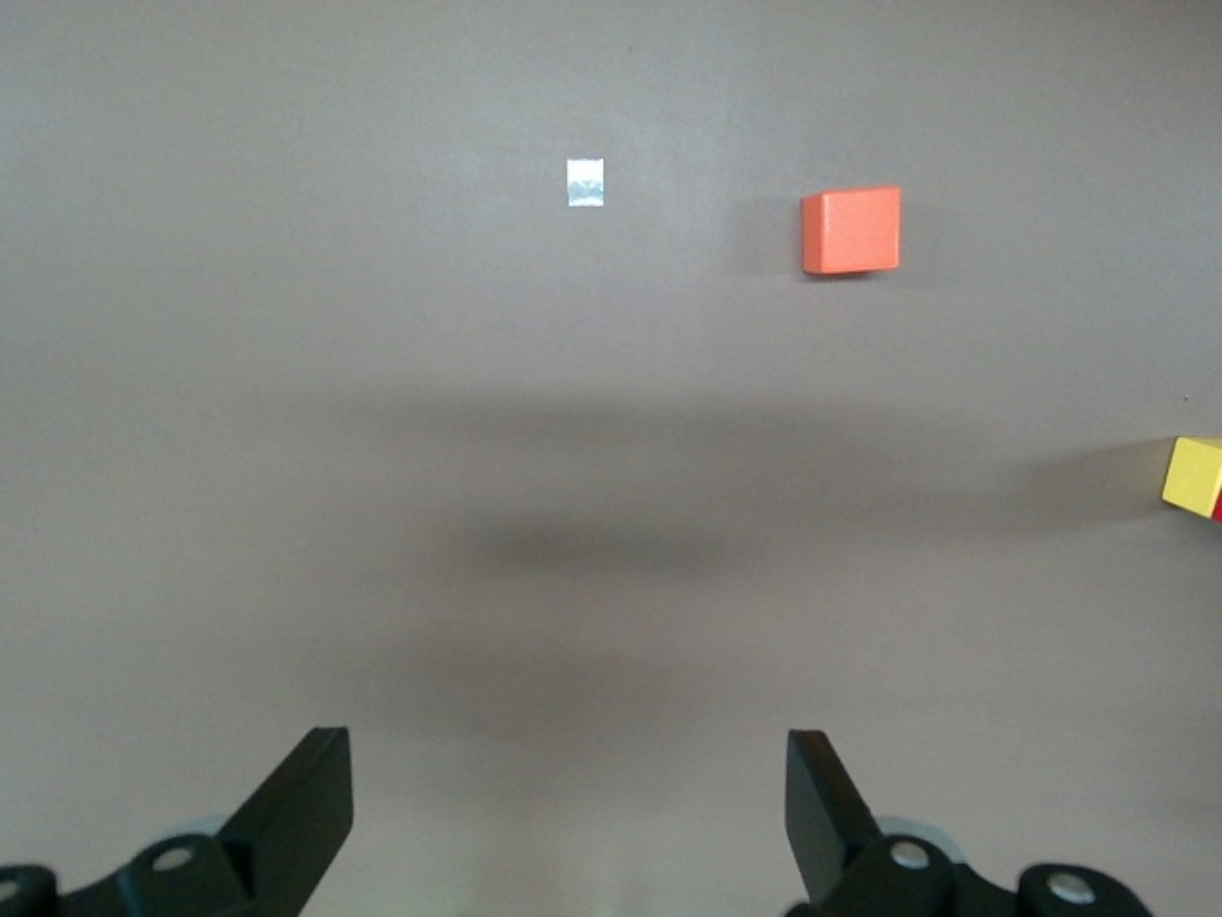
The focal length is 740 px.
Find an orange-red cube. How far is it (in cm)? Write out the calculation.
Position in the image: (850, 224)
Edges: (802, 229), (900, 229)
Apparent size = 900 - 802 = 98 px
Physical size: about 6.1 cm
Depth = focal length * physical size / apparent size = 740 * 6.1 / 98 = 46.1 cm
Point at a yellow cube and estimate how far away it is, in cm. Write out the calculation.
Position in the image: (1194, 476)
Edges: (1192, 438), (1192, 511)
Apparent size = 511 - 438 = 73 px
Physical size: about 5.3 cm
Depth = focal length * physical size / apparent size = 740 * 5.3 / 73 = 53.7 cm
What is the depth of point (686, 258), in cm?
50.8
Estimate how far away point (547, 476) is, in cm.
54.8
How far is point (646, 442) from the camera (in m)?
0.54
